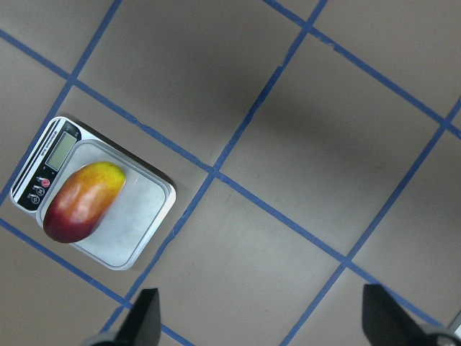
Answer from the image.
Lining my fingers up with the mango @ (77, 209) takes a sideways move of 198 mm left.
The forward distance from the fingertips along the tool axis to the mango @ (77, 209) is 235 mm.
